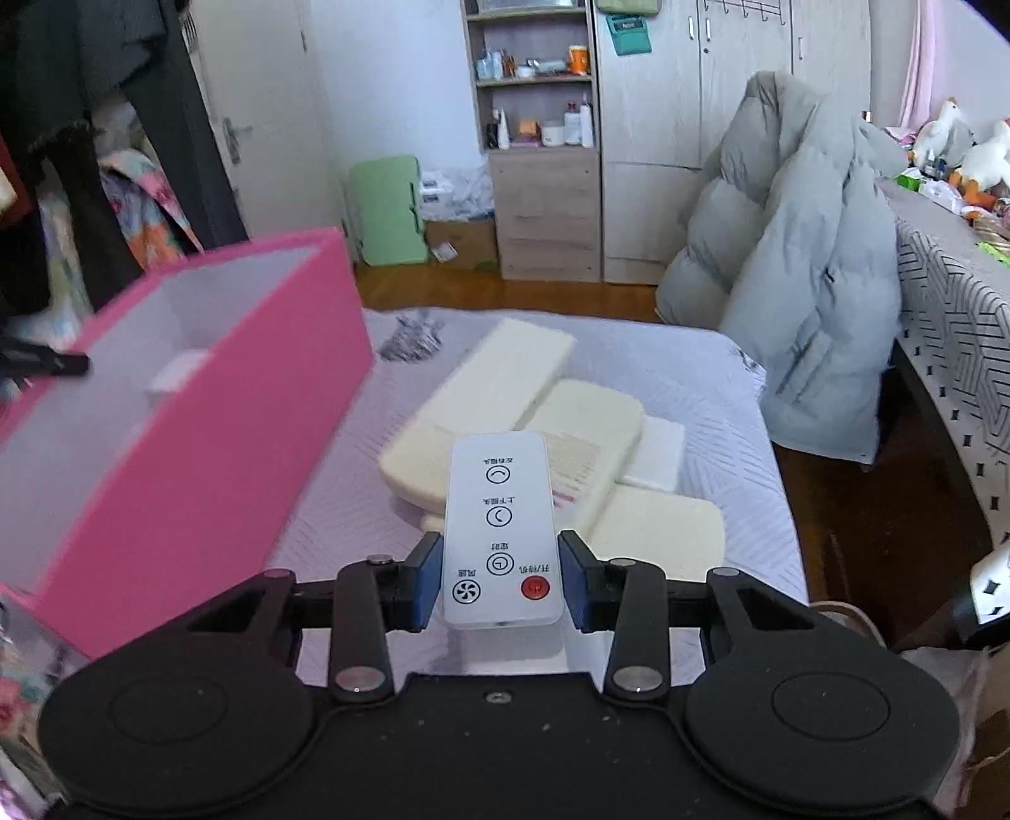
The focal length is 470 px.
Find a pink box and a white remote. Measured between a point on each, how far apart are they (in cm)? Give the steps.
Pink box: pixel (134, 511), depth: about 13.8 cm
White remote: pixel (499, 565), depth: about 13.4 cm
Difference across the image: about 13.8 cm
Depth difference = 13.8 - 13.4 = 0.4 cm
Distance = sqrt(difference across the image^2 + depth difference^2) = sqrt(13.8^2 + 0.4^2) = 13.8 cm
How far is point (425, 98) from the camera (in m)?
1.750
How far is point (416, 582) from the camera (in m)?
0.101
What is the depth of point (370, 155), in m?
2.022
